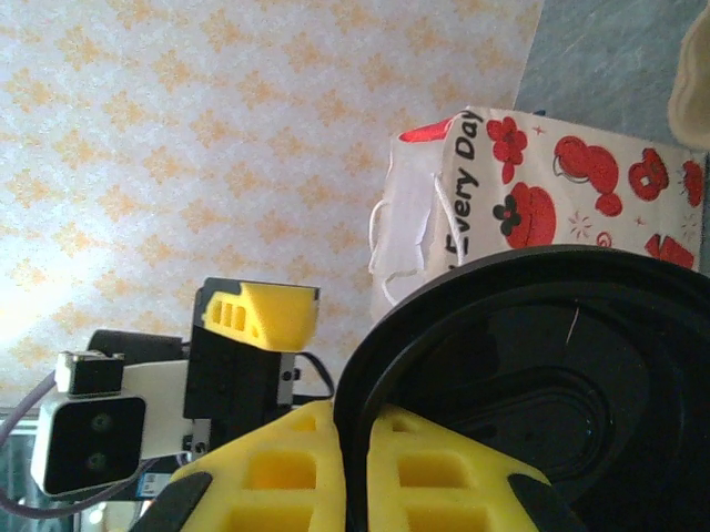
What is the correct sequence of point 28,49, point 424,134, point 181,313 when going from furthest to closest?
1. point 181,313
2. point 28,49
3. point 424,134

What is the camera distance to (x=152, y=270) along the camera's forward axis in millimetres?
729

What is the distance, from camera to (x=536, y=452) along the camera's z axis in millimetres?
102

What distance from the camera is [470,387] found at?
9.9 centimetres

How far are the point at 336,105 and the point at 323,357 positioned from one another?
471mm

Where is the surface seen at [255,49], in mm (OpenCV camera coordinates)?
(-158, -325, 657)

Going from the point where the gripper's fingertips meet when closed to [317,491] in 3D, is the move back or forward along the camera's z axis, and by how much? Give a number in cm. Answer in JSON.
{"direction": "back", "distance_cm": 3.4}

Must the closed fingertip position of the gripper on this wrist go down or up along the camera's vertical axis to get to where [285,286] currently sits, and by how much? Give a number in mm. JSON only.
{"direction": "up", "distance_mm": 24}

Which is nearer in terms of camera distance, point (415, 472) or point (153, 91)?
point (415, 472)

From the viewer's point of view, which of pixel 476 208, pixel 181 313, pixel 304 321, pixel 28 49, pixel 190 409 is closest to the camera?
pixel 304 321

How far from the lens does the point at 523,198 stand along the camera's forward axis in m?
0.329

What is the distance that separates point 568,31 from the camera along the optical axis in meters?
0.588

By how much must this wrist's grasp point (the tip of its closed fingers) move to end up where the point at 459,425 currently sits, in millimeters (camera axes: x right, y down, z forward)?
(23, 2, 6)

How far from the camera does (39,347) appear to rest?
72.5 centimetres

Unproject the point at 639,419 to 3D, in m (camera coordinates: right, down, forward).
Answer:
(0.063, 0.035, 0.096)

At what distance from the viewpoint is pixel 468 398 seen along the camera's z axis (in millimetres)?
99

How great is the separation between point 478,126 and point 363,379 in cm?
28.3

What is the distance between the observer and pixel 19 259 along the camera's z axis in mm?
678

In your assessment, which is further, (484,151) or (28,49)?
(28,49)

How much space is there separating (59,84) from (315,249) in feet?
1.490

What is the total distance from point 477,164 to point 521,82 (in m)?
0.451

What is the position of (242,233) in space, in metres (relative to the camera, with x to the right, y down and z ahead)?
(-0.201, -0.050, 0.744)

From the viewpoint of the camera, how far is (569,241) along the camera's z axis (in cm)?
33.6

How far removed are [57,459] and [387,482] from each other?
20.4cm

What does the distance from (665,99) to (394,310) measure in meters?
0.497

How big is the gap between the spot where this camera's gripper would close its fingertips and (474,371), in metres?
0.028

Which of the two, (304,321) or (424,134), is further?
(424,134)
